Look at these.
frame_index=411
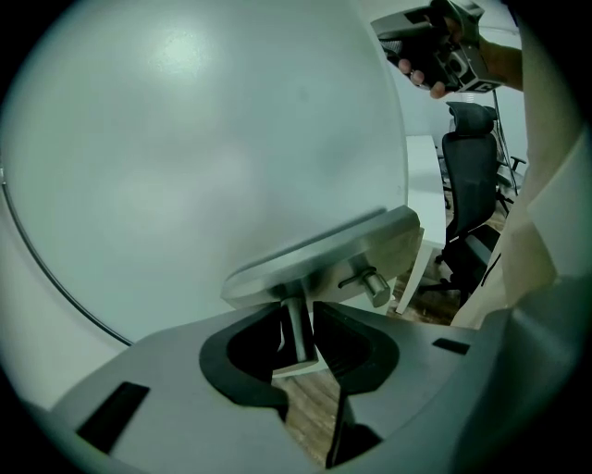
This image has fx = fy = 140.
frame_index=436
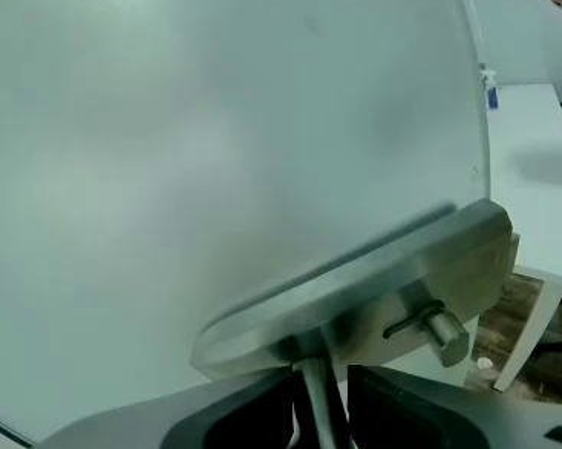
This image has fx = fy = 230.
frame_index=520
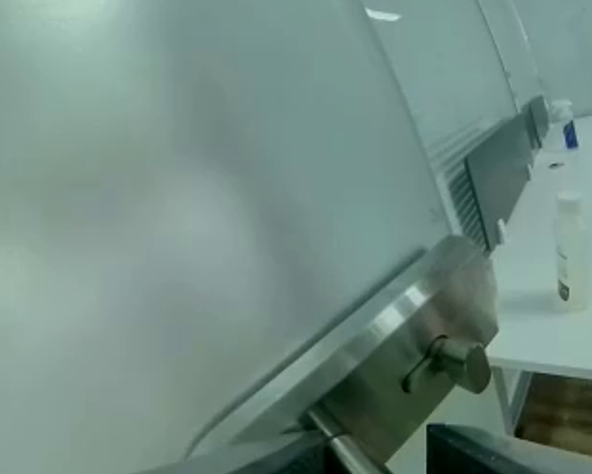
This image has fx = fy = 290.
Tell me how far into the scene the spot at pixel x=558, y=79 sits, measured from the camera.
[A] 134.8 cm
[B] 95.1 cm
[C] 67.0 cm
A
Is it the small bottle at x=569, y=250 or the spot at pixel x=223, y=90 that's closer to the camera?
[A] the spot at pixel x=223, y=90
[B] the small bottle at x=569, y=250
A
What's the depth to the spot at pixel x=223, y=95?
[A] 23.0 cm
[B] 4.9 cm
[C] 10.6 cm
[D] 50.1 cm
A
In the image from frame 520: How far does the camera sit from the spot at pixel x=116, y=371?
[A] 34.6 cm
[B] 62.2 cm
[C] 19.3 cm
C
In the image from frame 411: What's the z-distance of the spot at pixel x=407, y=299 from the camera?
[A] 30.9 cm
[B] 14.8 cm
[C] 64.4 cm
C
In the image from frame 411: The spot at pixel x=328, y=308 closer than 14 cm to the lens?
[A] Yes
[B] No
A
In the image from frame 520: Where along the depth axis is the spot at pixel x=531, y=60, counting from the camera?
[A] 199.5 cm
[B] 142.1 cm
B
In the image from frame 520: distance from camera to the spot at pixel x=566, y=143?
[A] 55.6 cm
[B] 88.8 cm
B
